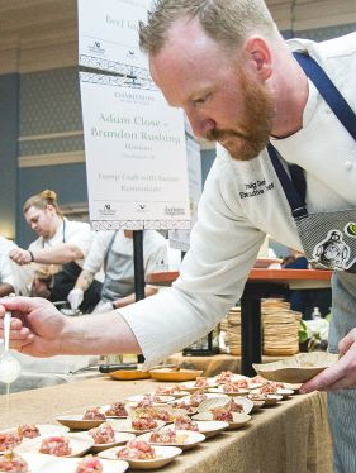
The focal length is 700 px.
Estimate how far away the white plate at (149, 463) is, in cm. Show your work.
Edges: (98, 453), (181, 453)
Physical span ≈ 11.6 cm
Apparent span = 181 - 98 = 83 px
Depth = focal length · physical span / apparent span = 700 · 11.6 / 83 = 97.8 cm
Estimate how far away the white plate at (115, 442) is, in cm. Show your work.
Edges: (91, 447), (135, 435)
Physical span ≈ 7.2 cm
Apparent span = √((135 - 91)² + (447 - 435)²) = 46 px
Depth = focal length · physical span / apparent span = 700 · 7.2 / 46 = 109.6 cm
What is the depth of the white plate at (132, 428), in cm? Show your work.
Edges: (106, 422), (164, 426)
Physical span ≈ 10.3 cm
Apparent span = √((164 - 106)² + (426 - 422)²) = 58 px
Depth = focal length · physical span / apparent span = 700 · 10.3 / 58 = 124.3 cm
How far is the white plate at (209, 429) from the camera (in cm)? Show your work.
Edges: (193, 424), (229, 424)
Physical span ≈ 6.1 cm
Apparent span = 229 - 193 = 36 px
Depth = focal length · physical span / apparent span = 700 · 6.1 / 36 = 118.6 cm
